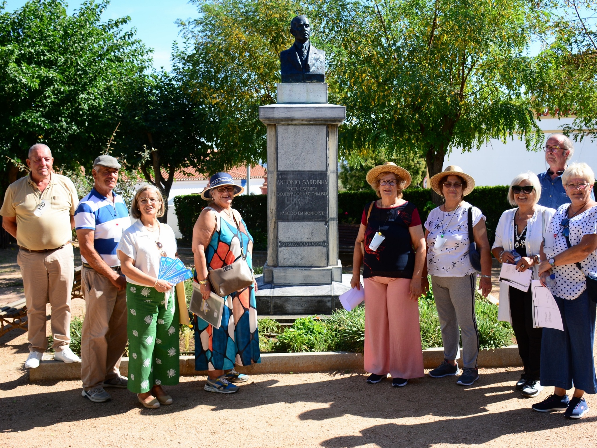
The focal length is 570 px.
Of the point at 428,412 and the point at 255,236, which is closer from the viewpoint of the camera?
the point at 428,412

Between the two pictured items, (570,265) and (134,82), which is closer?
(570,265)

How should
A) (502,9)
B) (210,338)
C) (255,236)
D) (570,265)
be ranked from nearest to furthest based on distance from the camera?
1. (570,265)
2. (210,338)
3. (502,9)
4. (255,236)

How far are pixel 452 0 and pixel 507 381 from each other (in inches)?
404

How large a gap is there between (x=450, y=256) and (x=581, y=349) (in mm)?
1216

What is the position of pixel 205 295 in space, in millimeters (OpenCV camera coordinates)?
(-747, 570, 4581)

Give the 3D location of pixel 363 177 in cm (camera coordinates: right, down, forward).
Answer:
(339, -240, 2943)

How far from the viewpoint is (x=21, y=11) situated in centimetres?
1780

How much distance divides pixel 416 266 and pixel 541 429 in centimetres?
153

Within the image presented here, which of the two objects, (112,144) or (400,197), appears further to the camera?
(112,144)

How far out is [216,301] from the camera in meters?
4.60

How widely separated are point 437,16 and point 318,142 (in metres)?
7.84

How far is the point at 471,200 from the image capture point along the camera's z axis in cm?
1470

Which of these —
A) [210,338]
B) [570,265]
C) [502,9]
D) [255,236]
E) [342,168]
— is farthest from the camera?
[342,168]

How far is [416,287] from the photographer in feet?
15.6

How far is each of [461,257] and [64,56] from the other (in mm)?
16369

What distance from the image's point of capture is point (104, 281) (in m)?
4.69

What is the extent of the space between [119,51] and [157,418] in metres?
17.7

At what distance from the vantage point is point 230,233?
4.67m

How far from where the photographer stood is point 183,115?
58.9ft

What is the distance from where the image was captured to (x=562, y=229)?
157 inches

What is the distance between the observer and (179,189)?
45010 millimetres

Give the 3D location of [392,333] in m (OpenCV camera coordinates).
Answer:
(0.81, 0.93, 4.87)
